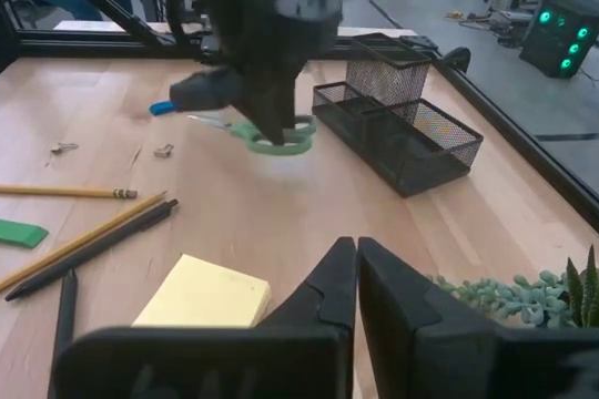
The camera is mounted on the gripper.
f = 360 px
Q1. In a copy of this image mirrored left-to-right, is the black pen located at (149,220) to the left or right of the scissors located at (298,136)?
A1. Right.

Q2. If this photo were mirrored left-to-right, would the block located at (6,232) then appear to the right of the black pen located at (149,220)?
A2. Yes.

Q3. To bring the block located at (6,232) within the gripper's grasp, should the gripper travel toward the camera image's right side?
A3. No.

